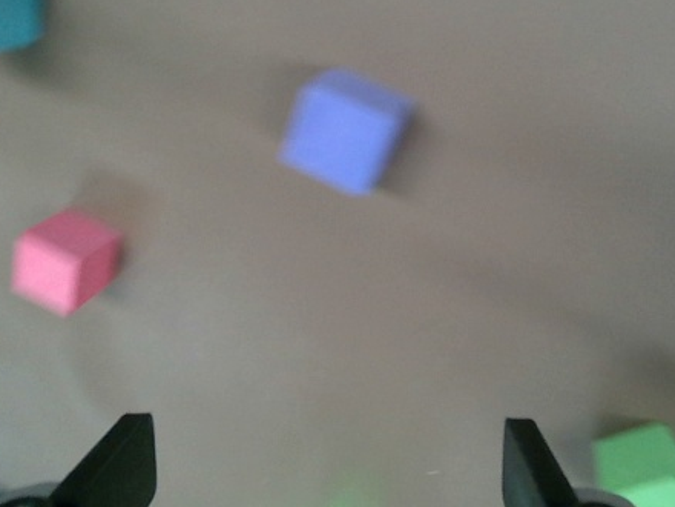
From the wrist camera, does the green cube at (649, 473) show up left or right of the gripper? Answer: right
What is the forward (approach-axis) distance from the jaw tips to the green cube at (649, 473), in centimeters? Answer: roughly 26.1 cm
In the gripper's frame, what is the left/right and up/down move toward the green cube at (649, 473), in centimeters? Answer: right by 22.2 cm, down by 16.7 cm
